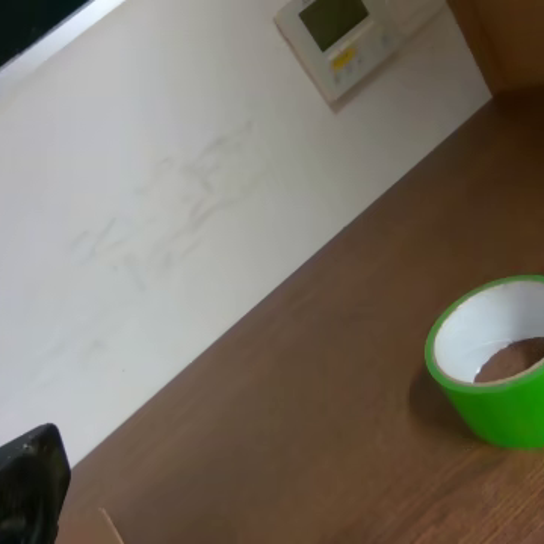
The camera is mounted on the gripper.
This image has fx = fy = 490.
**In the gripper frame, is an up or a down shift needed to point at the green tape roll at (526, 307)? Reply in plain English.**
In the gripper's own frame, pointing straight at the green tape roll at (526, 307) requires the gripper to move down.

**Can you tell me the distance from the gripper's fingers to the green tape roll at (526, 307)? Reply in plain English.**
Right now, the green tape roll at (526, 307) is 9.9 inches from the gripper tips.

